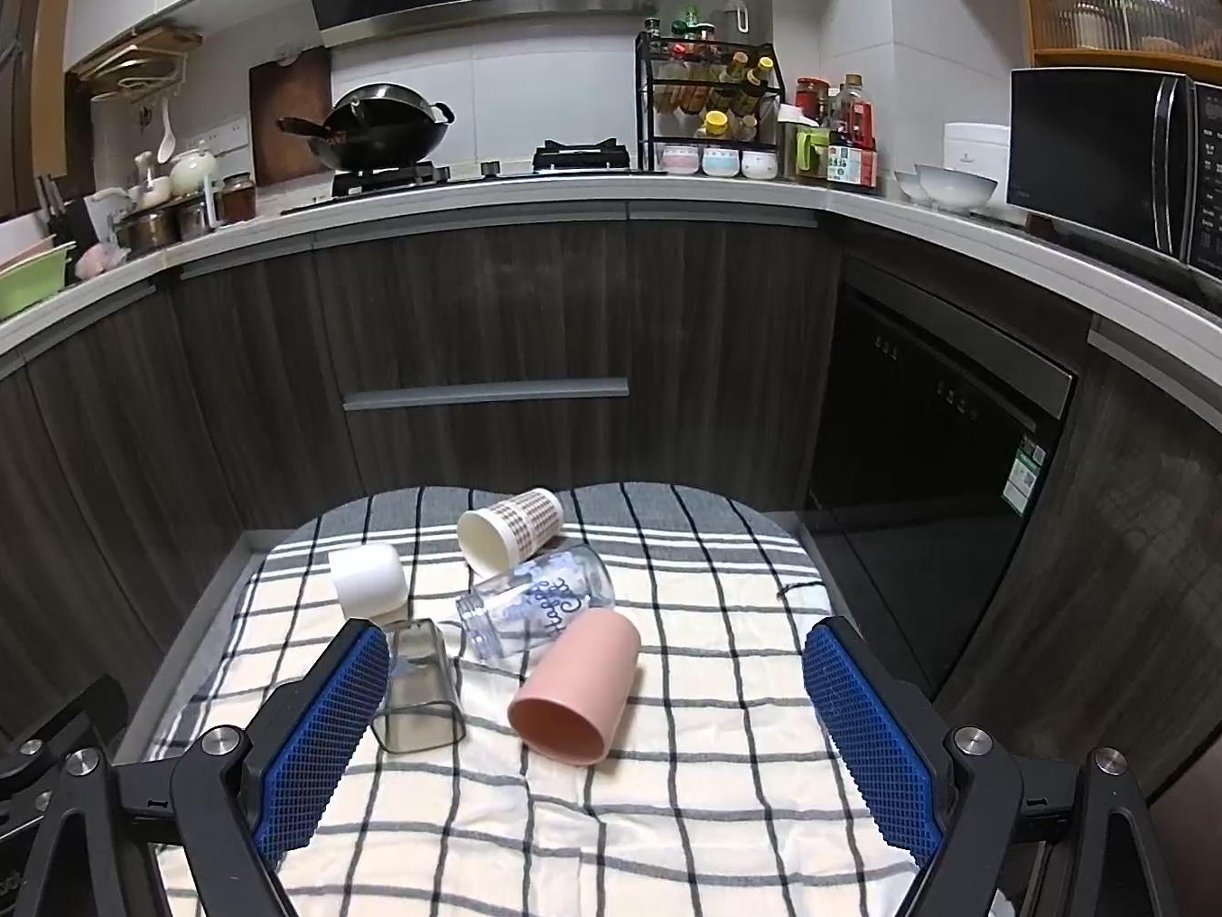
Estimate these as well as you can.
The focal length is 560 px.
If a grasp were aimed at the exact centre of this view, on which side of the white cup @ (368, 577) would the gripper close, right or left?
right
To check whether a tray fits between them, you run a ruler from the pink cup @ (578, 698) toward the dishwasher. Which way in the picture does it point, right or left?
right
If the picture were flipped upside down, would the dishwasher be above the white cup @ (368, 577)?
no
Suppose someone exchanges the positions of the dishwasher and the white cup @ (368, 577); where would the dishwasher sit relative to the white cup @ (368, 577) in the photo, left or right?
left
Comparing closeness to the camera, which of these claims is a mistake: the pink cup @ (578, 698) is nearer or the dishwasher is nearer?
the dishwasher is nearer
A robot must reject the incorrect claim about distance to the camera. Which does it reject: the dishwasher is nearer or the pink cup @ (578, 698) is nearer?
the dishwasher is nearer
